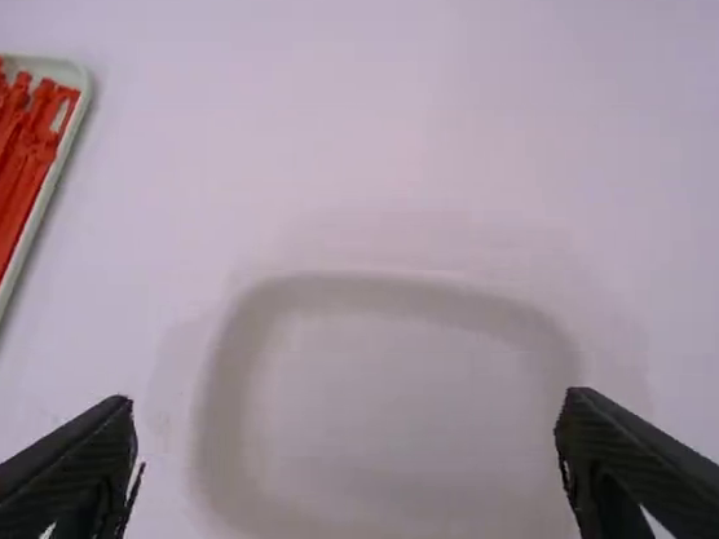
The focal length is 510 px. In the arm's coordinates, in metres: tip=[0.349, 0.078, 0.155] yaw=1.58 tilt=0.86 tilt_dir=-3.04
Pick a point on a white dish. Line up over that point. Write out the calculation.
White dish: pixel (384, 397)
Spot straight below the gripper: (389, 438)
Gap right in the image ≈ -0.002 m
Gap up in the image ≈ 0.020 m
Image right, in the arm's axes = (cos(yaw), sin(yaw)) = (cos(1.58), sin(1.58)) = (-0.009, 1.000)
Image up, in the arm's axes = (-sin(yaw), cos(yaw)) = (-1.000, -0.009)
Move = gap right × image right + gap up × image up = -0.002 × (-0.009, 1.000) + 0.020 × (-1.000, -0.009) = (-0.020, -0.002) m
New position = tip + move = (0.349, 0.078) + (-0.020, -0.002) = (0.329, 0.076) m
Length of the move = √((-0.020)² + (-0.002)²) = 0.02010 m
Lined up before the move (within 0.02 m)? 0.02010 ≥ 0.02, so no
